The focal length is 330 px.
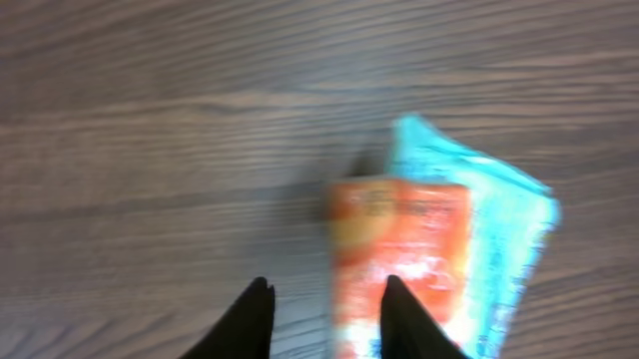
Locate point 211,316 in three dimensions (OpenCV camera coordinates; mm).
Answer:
(-86, 107, 253)

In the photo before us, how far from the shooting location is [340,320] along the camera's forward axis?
0.442ft

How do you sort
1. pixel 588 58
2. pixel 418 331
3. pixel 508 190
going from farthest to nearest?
pixel 588 58, pixel 508 190, pixel 418 331

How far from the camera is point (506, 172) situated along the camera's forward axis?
135 millimetres

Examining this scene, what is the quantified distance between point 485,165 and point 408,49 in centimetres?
13.7

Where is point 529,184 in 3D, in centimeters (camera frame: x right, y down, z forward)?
(8.6, 0.2, 13.3)

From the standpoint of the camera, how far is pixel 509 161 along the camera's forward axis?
245 mm

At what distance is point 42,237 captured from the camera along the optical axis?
24.8 cm

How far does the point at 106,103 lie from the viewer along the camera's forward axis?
0.793 feet

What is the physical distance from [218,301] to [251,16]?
8.58 inches

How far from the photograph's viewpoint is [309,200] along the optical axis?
24.7 centimetres

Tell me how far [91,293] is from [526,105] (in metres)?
0.365

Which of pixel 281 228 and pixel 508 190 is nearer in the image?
pixel 508 190

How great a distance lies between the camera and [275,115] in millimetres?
242

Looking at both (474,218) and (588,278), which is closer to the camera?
(474,218)

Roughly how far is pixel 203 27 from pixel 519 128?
0.248m

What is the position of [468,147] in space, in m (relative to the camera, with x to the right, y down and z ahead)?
(0.112, -0.025, 0.244)

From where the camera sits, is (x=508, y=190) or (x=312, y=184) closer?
(x=508, y=190)

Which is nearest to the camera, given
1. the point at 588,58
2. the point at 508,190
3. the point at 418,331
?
the point at 418,331

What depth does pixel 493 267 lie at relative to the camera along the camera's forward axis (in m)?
0.134

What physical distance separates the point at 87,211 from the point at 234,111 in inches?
5.42

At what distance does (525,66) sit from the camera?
24.0cm

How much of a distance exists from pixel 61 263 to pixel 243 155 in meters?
0.166
